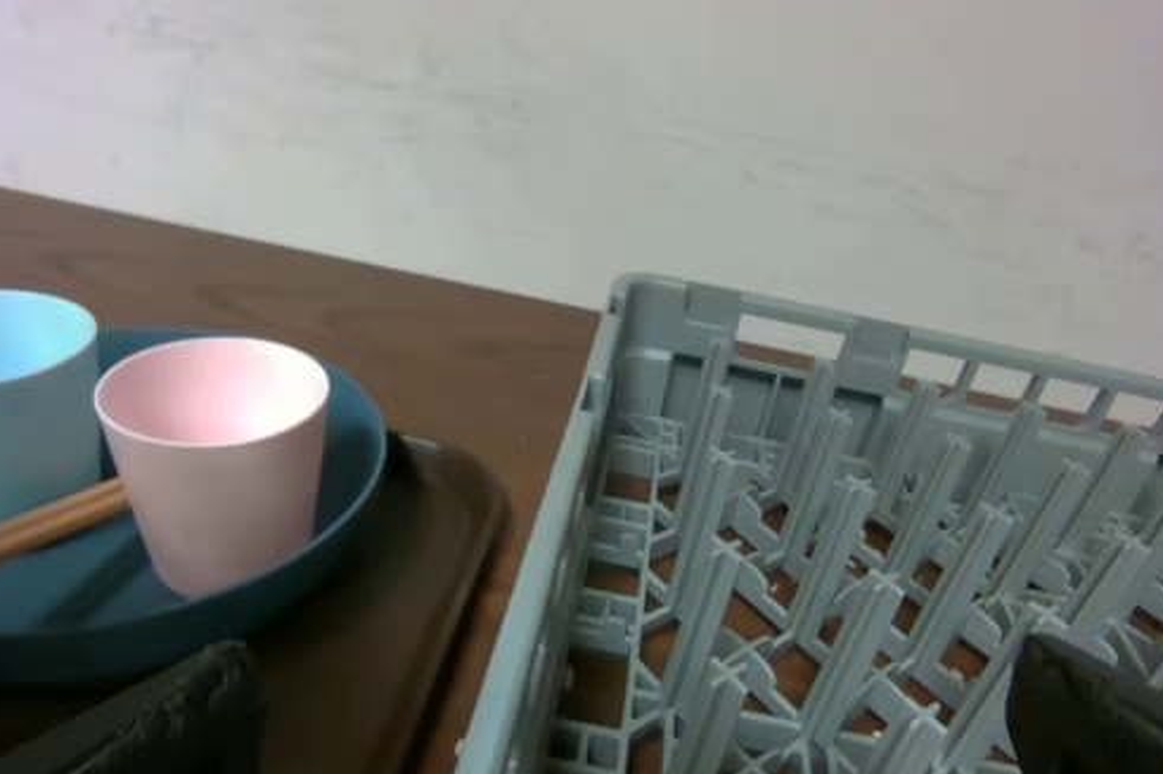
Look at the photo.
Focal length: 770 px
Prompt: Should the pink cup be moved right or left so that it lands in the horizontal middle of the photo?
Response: right

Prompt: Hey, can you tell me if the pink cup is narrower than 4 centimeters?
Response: no

